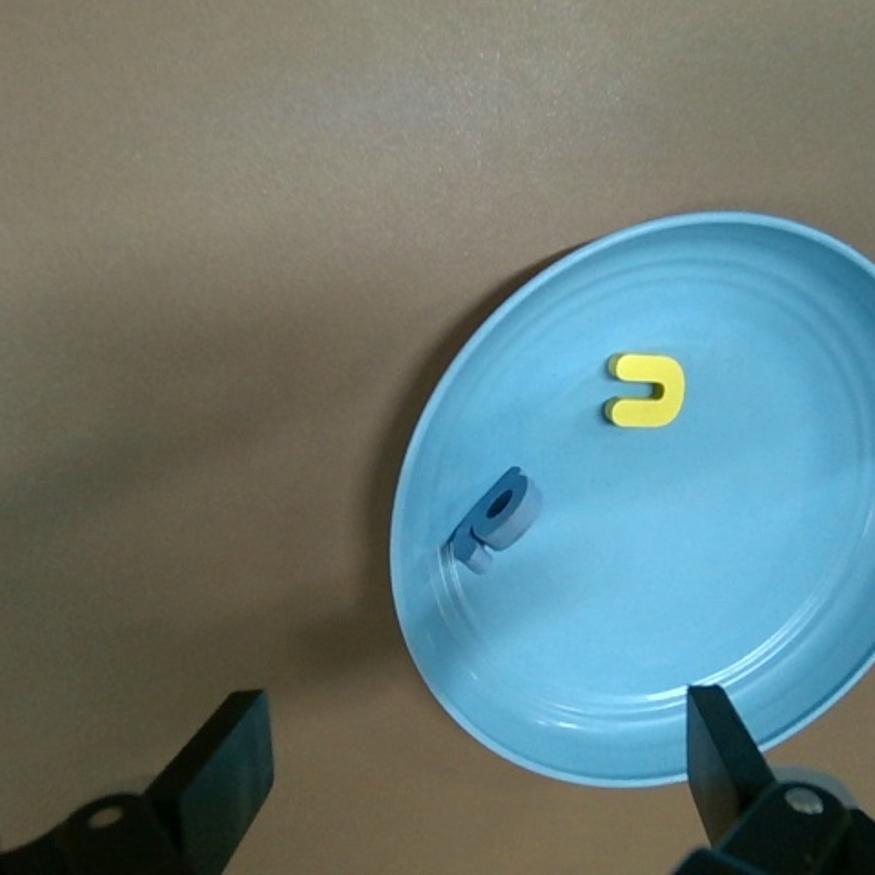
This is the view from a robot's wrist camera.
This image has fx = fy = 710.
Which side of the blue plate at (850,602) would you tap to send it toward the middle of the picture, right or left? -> Right
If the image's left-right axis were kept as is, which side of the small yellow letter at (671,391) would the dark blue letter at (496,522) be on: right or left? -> Left
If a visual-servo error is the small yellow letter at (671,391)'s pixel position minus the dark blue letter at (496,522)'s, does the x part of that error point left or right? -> Right
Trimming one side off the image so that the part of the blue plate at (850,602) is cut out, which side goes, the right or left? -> Right
